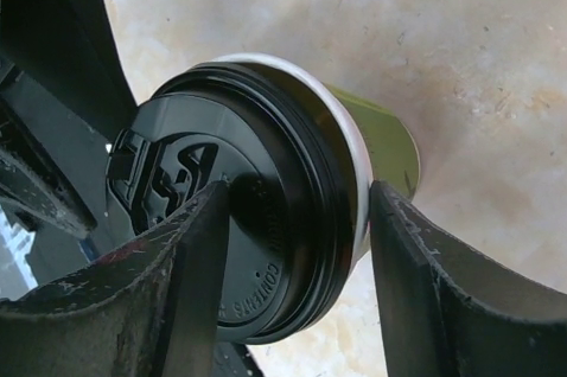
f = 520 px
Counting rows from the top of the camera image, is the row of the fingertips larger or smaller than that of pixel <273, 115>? larger
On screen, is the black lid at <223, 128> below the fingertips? no
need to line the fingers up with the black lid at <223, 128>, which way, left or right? left
